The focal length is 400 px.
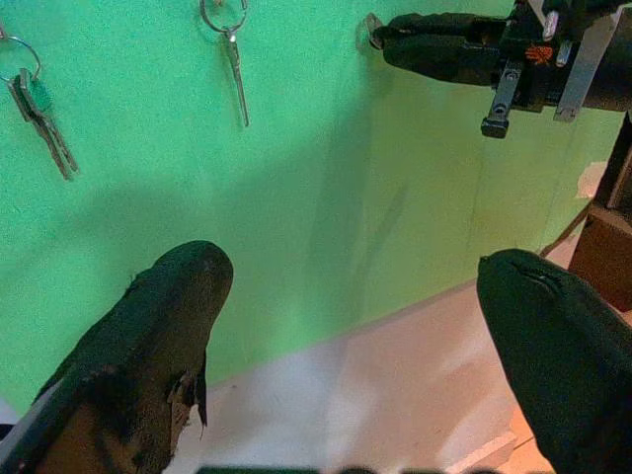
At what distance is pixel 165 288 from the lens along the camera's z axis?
73 mm

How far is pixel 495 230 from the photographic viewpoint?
0.419 metres

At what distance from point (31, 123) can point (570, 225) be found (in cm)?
53.1

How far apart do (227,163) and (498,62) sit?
0.164 meters

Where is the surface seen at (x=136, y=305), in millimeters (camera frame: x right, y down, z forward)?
(-32, 12, 69)

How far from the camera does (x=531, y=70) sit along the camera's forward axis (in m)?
0.193

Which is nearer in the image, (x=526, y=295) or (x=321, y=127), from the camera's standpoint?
(x=526, y=295)

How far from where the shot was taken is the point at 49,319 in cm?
25.7

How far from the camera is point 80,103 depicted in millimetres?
208

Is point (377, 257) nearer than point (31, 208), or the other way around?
point (31, 208)

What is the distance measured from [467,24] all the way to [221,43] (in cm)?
13.4

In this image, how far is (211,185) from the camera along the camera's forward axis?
10.19 inches

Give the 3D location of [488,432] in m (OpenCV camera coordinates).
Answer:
(0.307, 0.356, 0.727)

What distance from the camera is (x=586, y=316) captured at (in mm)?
67

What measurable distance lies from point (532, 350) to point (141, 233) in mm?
236

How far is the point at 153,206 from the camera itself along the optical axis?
0.250 m

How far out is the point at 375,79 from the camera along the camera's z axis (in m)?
0.272

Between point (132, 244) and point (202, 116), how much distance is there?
0.093m

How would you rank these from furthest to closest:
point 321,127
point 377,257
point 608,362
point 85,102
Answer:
1. point 377,257
2. point 321,127
3. point 85,102
4. point 608,362

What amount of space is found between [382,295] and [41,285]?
0.901ft

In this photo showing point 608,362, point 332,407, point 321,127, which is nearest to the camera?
point 608,362

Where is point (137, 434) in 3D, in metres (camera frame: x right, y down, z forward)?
(-0.028, 0.031, 0.062)

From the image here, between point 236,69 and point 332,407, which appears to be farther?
point 332,407
